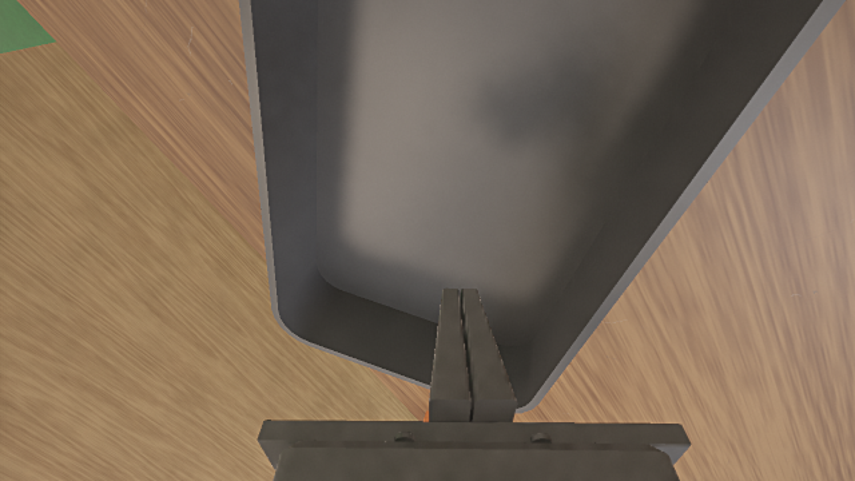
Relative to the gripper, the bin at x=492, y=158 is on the right.
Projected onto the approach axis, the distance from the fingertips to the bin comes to 2.9 inches.
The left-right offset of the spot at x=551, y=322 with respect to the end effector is 2.4 inches to the right.
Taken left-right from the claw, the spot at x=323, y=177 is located 2.9 inches to the left.
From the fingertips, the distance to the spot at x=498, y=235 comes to 3.2 inches.
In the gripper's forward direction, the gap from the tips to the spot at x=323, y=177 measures 3.8 inches.
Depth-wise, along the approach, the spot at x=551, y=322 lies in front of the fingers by 2.0 inches.
